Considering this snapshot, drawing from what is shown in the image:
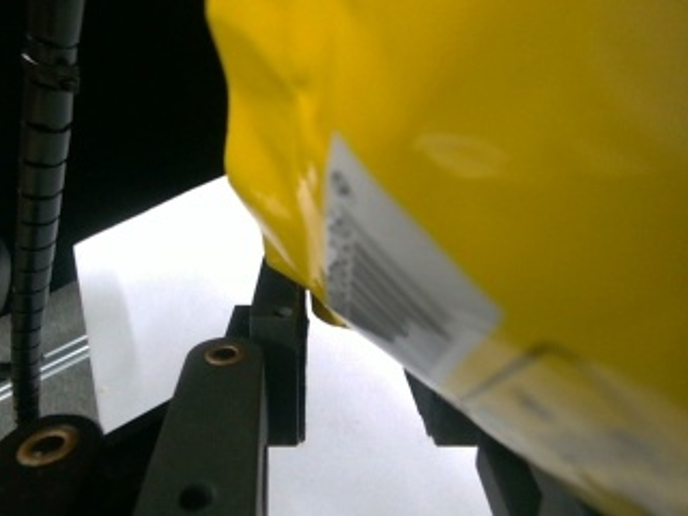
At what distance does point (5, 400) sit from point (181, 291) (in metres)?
1.09

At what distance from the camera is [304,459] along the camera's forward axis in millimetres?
221

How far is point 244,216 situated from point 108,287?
0.11 meters

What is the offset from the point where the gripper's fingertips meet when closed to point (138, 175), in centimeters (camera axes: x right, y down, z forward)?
(-41.0, -17.1, 79.0)

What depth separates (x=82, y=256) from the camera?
1.172 feet

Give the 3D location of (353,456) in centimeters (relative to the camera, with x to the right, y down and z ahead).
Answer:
(0.4, 9.3, 21.8)

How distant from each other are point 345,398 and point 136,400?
4.72 inches

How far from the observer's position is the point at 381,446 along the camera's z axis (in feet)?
0.72

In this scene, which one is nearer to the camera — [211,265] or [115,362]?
[115,362]

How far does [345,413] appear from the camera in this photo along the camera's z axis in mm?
234

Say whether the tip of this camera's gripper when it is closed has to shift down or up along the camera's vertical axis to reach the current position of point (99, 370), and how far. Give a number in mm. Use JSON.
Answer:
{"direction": "down", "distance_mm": 63}

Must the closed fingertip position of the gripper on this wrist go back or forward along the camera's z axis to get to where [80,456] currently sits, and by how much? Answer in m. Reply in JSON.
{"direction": "back", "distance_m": 0.053}

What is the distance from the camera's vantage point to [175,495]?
0.170ft

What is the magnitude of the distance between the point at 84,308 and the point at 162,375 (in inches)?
3.87

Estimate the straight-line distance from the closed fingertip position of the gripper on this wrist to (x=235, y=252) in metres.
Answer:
0.23

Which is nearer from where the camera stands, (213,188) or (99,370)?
(99,370)

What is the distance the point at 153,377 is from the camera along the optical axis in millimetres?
267

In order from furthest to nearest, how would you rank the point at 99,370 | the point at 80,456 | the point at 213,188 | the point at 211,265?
the point at 213,188
the point at 211,265
the point at 99,370
the point at 80,456

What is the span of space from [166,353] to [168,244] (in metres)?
0.10

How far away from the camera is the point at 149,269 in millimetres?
334

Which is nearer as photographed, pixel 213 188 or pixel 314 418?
pixel 314 418

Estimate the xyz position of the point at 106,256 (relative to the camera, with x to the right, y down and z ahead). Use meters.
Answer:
(-0.185, -0.001, 0.352)

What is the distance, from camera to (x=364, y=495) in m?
0.20

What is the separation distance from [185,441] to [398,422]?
18.1 centimetres

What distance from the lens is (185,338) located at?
0.28 meters

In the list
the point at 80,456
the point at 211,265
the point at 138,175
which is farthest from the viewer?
the point at 138,175

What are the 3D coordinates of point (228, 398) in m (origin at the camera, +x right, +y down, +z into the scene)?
(-0.017, 0.021, 0.067)
